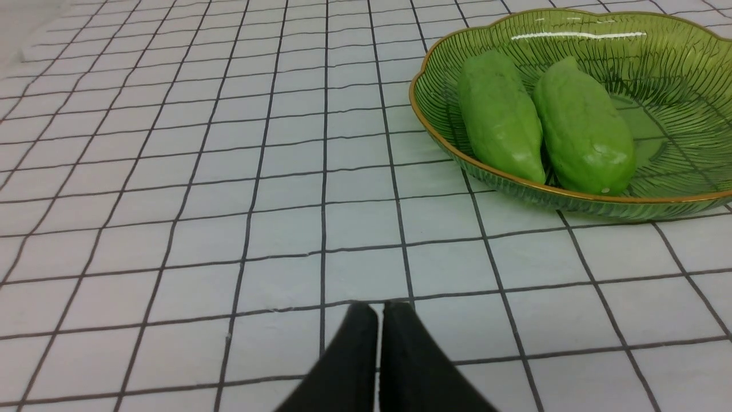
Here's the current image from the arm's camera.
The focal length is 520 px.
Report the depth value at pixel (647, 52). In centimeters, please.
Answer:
Around 41.2 cm.
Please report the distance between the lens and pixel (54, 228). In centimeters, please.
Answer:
Around 33.9 cm.
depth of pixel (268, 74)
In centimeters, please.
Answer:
Around 47.7 cm.
